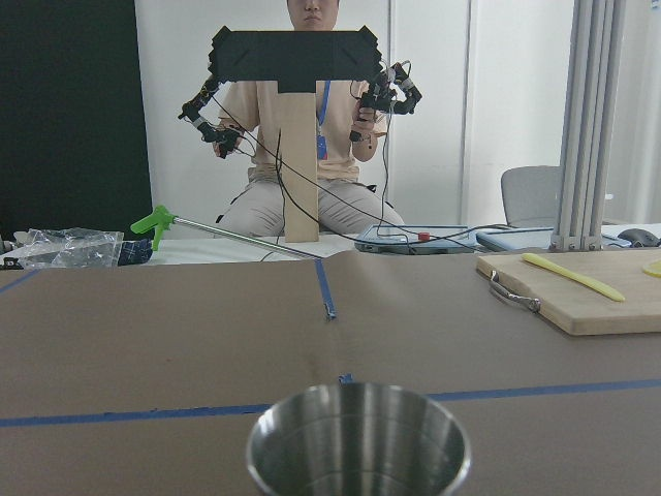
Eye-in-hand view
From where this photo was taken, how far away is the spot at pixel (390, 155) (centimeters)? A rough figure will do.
It's roughly 264 cm from the lens.

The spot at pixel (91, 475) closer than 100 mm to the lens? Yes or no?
no

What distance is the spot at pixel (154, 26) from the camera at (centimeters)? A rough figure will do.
232 cm.

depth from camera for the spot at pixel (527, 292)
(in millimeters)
It's 520 mm away.

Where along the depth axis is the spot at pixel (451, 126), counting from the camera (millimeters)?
Maybe 2639 mm.

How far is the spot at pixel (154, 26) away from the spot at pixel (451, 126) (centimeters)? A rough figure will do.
roughly 160 cm

